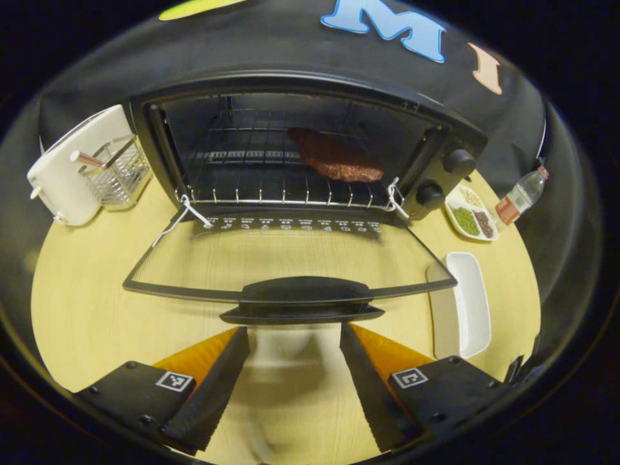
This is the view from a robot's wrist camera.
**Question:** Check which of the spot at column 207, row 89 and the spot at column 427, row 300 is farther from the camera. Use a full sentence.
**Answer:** Comparing the spot at column 427, row 300 and the spot at column 207, row 89, the more distant object is the spot at column 427, row 300.

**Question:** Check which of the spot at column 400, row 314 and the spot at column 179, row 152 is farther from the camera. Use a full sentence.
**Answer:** Comparing the spot at column 179, row 152 and the spot at column 400, row 314, the more distant object is the spot at column 400, row 314.

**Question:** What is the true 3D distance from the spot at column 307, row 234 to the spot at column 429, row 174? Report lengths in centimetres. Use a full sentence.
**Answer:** The distance from the spot at column 307, row 234 to the spot at column 429, row 174 is 17.0 cm.

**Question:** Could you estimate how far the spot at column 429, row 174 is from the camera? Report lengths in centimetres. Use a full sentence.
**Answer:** As far as I can tell, the spot at column 429, row 174 is 20.2 cm from the camera.

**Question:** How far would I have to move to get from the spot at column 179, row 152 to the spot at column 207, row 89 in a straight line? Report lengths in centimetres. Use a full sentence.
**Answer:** The direct distance between the spot at column 179, row 152 and the spot at column 207, row 89 works out to 8.6 cm.

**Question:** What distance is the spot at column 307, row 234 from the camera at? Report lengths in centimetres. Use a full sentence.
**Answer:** The spot at column 307, row 234 appears at a camera distance of 25.3 cm.

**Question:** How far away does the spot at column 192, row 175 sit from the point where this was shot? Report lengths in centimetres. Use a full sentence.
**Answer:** Looking through the camera, the spot at column 192, row 175 is about 20.4 cm away.

